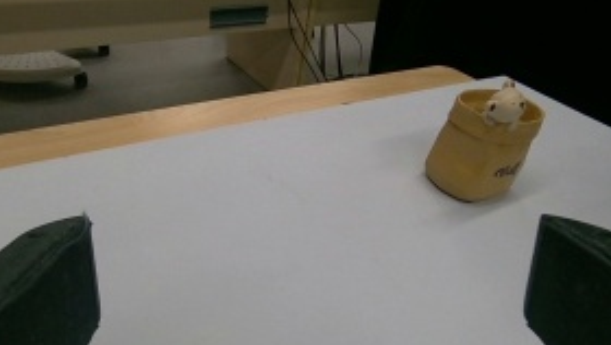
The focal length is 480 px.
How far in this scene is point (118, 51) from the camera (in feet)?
7.146

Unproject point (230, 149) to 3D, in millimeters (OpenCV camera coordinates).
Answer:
(-72, -21, 446)

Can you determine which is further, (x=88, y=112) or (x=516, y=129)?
(x=88, y=112)

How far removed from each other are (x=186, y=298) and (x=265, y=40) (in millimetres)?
1787

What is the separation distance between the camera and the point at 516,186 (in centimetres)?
46.3

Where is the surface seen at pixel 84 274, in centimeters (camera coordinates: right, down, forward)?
(-4.0, 1.8, 8.1)

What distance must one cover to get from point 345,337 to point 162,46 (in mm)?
2239

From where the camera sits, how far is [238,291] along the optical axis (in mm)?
302

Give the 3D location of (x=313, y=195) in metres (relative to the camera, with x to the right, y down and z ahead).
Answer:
(0.006, 0.020, 0.405)

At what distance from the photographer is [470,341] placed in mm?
297

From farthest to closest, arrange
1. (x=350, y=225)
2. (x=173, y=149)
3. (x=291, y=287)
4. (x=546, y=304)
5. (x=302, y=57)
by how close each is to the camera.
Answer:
(x=302, y=57), (x=173, y=149), (x=350, y=225), (x=291, y=287), (x=546, y=304)

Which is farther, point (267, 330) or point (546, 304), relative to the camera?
point (267, 330)

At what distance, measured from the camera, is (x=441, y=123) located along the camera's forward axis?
1.823ft

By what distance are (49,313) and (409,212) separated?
14.03 inches

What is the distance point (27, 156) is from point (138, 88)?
1.562 metres

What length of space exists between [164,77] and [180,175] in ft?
5.691

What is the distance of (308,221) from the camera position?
1.226ft

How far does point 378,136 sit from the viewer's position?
0.509 metres

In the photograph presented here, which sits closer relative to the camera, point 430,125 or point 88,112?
point 430,125

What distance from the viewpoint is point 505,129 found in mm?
391

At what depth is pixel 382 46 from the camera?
1628 millimetres

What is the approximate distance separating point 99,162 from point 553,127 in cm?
50.9

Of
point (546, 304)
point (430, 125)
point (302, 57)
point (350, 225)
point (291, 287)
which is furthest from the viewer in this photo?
point (302, 57)
